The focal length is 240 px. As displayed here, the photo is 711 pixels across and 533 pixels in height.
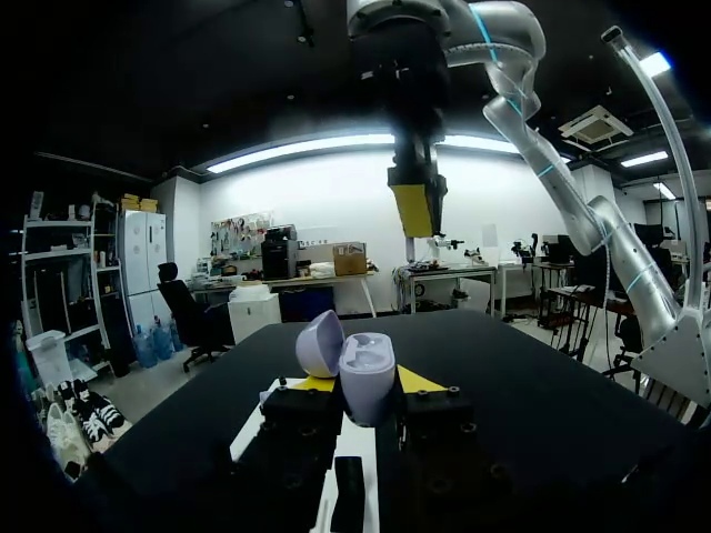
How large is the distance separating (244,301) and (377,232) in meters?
1.864

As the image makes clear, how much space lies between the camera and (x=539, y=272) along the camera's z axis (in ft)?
9.790

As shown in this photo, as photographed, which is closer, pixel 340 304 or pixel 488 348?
pixel 488 348

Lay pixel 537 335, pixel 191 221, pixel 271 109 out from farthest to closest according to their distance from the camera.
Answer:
pixel 191 221, pixel 271 109, pixel 537 335

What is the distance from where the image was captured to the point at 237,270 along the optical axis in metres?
3.099

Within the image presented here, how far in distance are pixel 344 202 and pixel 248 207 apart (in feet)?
4.899

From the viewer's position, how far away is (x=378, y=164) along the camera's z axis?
3.015 metres

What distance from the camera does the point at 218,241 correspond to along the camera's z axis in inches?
122.01

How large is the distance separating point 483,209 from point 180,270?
14.917 feet

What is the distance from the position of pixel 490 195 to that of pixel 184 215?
470.2 centimetres

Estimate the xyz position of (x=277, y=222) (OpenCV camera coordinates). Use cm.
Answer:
(-133.8, -80.9, 306.9)

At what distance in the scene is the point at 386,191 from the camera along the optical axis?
3031mm

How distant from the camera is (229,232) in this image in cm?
308.3

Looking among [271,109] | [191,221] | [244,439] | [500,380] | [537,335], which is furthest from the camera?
[191,221]

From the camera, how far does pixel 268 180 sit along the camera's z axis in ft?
9.962

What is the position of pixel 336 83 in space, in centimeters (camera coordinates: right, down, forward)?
(-45.4, -249.7, 218.7)

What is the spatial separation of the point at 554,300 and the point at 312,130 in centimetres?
409.0

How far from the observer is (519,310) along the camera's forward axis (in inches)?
117.64

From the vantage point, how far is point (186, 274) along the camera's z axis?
2735mm

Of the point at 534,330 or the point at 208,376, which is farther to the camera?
the point at 534,330

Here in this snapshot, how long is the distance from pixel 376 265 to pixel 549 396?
2916mm

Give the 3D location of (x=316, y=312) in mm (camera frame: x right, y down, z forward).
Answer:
(-681, 403, 2805)

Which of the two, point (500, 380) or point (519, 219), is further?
point (519, 219)
